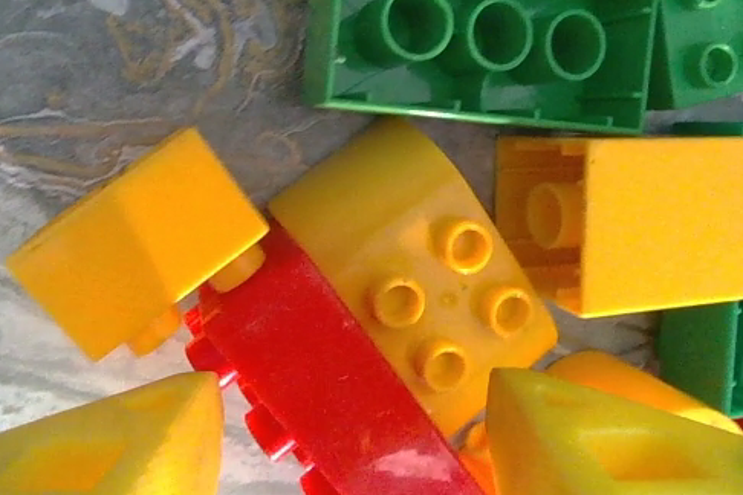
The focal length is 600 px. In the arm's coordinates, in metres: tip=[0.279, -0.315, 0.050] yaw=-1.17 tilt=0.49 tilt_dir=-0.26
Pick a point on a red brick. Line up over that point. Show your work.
Red brick: at (337, 407)
Where the gripper would land: (345, 394)
Offset right in the picture ≈ -0.001 m
Offset up in the picture ≈ -0.003 m
Picture right, in the arm's axes = (cos(yaw), sin(yaw)) = (cos(-1.17), sin(-1.17)) = (0.390, -0.921)
Picture up, in the arm's axes = (-sin(yaw), cos(yaw)) = (0.921, 0.390)
Move = offset right × picture right + offset up × picture up = -0.001 × (0.390, -0.921) + (-0.003) × (0.921, 0.390) = (-0.003, 0.000) m
New position = tip + move = (0.279, -0.315) + (-0.003, 0.000) = (0.276, -0.315) m
Distance to move = √((-0.003)² + 0.000²) = 0.003 m
Already lined up (within 0.02 m)? 0.003 < 0.02, so yes
